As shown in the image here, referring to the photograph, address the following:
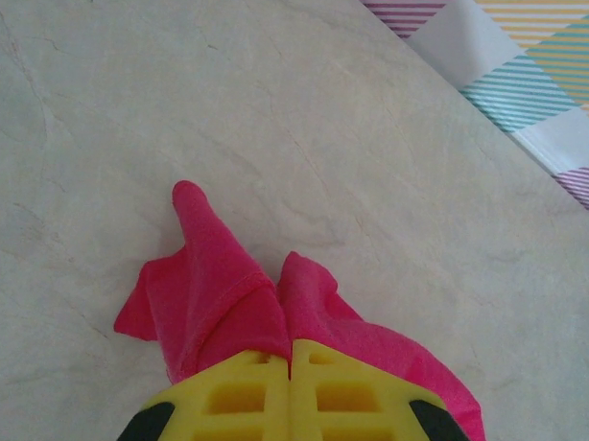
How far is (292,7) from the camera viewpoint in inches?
14.18

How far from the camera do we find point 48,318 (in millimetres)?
248

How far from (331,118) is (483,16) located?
0.572 ft

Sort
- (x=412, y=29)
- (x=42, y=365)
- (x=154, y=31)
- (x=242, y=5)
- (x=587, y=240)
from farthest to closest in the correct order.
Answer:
(x=587, y=240) → (x=412, y=29) → (x=242, y=5) → (x=154, y=31) → (x=42, y=365)

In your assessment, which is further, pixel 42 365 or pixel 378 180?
pixel 378 180

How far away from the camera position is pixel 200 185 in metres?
0.300

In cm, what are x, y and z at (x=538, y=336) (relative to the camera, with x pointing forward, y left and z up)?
(43.1, -27.9, -13.2)

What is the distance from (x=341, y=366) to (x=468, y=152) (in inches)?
16.22

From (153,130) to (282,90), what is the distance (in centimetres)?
12.1

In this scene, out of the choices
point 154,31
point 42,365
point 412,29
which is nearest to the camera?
point 42,365

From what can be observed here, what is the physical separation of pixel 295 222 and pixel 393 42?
0.768 ft

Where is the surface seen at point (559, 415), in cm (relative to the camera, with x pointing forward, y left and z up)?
(42.7, -29.9, -22.0)

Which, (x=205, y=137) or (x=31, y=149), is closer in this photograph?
(x=31, y=149)

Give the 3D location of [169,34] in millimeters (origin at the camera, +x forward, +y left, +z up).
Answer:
(308, 104, 155)

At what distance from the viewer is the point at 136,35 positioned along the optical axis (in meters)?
0.297

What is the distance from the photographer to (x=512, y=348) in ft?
1.355

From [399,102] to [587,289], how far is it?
0.344 metres

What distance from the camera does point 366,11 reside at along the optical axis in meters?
0.397

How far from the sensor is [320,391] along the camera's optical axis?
0.070m

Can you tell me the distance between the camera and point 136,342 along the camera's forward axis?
0.876 feet

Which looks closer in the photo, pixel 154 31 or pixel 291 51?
pixel 154 31

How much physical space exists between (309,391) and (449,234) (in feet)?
1.213

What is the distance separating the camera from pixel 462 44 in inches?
15.38
